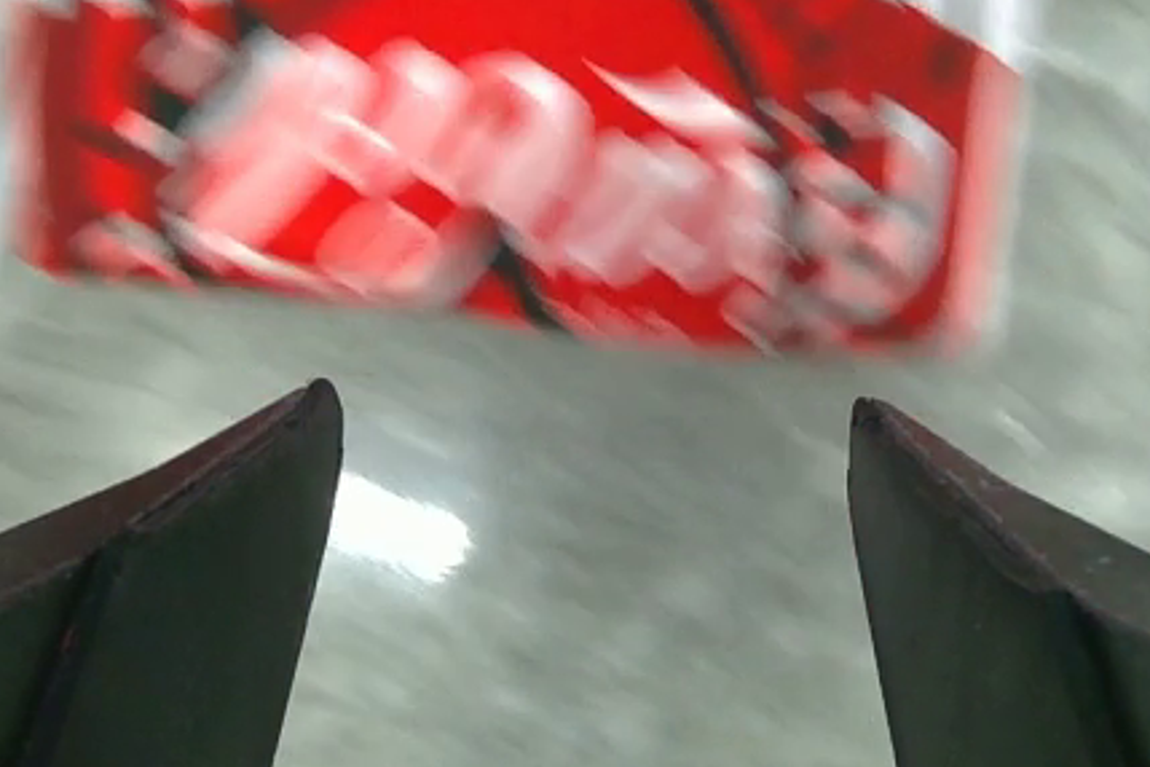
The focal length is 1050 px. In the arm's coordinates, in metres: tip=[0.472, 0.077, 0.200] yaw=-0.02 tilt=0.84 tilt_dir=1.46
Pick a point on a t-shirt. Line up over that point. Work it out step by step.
T-shirt: pixel (558, 20)
Spot straight below the gripper: (559, 329)
Gap right in the image ≈ -0.001 m
Gap up in the image ≈ 0.086 m
Image right, in the arm's axes = (cos(yaw), sin(yaw)) = (cos(-0.02), sin(-0.02)) = (1.000, -0.020)
Image up, in the arm's axes = (-sin(yaw), cos(yaw)) = (0.020, 1.000)
Move = gap right × image right + gap up × image up = -0.001 × (1.000, -0.020) + 0.086 × (0.020, 1.000) = (0.001, 0.086) m
Goal = tip + move = (0.472, 0.077) + (0.001, 0.086) = (0.473, 0.163) m
Length of the move = √(0.001² + 0.086²) = 0.086 m
Lined up to begin with (within 0.02 m)? 0.086 ≥ 0.02, so no
